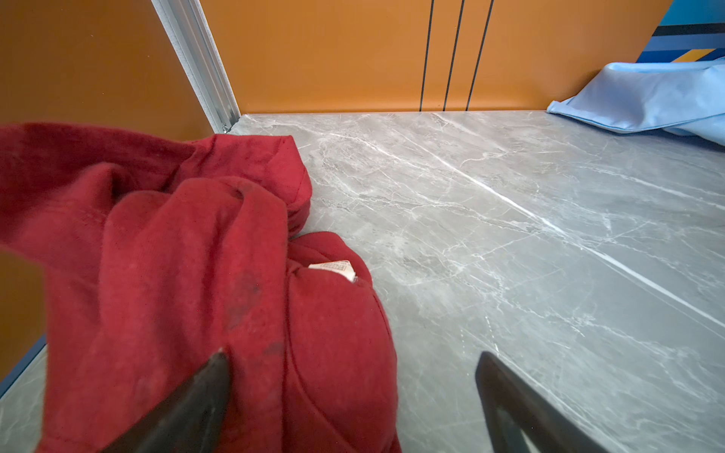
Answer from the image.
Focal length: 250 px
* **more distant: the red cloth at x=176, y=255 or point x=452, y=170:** Point x=452, y=170.
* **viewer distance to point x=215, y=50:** 393 millimeters.
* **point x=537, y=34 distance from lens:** 335 millimeters.
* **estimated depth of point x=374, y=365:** 108 millimeters.
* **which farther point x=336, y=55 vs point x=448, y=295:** Point x=336, y=55.
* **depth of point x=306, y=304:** 108 millimeters.
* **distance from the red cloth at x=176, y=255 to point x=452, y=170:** 266 millimeters.
